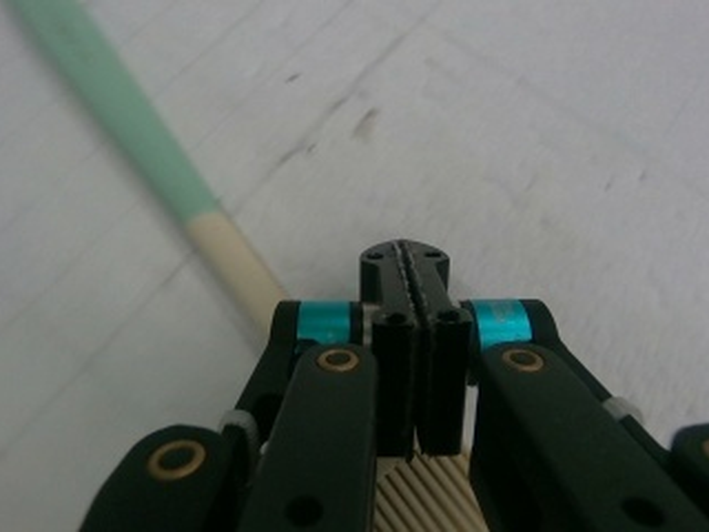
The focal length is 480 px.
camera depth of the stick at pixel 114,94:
0.13 m
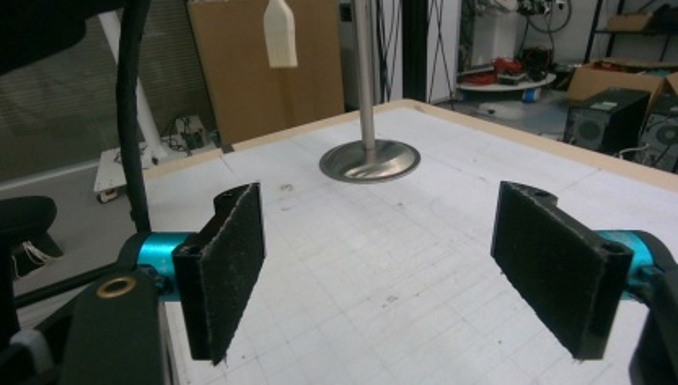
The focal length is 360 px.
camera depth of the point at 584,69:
2.41 m
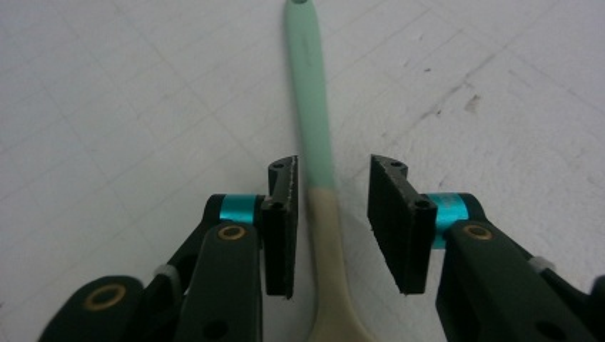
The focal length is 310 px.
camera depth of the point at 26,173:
0.12 m
